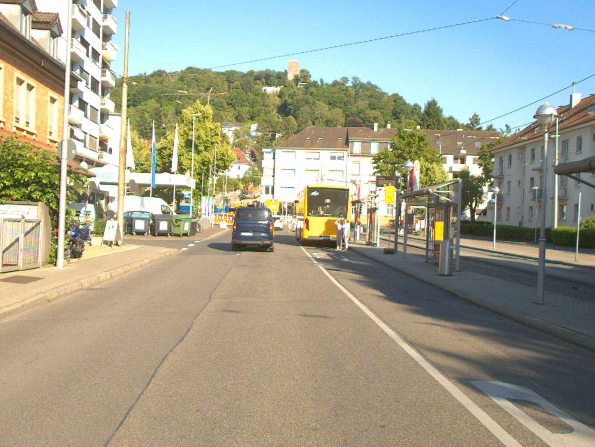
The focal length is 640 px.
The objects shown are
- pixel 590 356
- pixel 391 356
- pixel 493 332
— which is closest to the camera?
pixel 391 356

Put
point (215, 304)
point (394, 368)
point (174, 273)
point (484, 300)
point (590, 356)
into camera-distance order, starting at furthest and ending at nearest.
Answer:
point (174, 273), point (484, 300), point (215, 304), point (590, 356), point (394, 368)

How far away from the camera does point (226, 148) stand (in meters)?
77.9

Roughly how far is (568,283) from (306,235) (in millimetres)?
18013

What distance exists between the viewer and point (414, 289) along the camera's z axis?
1575 centimetres

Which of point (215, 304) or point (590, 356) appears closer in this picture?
point (590, 356)

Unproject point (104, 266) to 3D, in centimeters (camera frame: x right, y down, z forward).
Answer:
(-567, 120, 1880)

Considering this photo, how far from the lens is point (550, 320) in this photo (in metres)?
10.5

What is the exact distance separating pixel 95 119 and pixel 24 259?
50.0 meters

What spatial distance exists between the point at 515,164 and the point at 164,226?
4533 cm

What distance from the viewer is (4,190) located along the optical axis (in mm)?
17177

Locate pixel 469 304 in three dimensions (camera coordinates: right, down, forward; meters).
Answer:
(3.60, 1.61, 13.62)

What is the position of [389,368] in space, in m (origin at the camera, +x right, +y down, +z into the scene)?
(0.99, 1.48, 6.95)

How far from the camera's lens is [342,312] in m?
11.2

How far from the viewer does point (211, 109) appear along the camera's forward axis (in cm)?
7876

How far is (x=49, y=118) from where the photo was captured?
95.4 ft

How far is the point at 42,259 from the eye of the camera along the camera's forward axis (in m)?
16.5

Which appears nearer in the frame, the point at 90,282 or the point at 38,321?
the point at 38,321

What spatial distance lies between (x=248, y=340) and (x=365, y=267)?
46.7 ft

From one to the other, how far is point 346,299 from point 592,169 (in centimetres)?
519

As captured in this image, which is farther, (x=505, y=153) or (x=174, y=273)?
(x=505, y=153)

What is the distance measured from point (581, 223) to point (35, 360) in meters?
47.8

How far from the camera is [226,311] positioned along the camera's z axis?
1095 cm
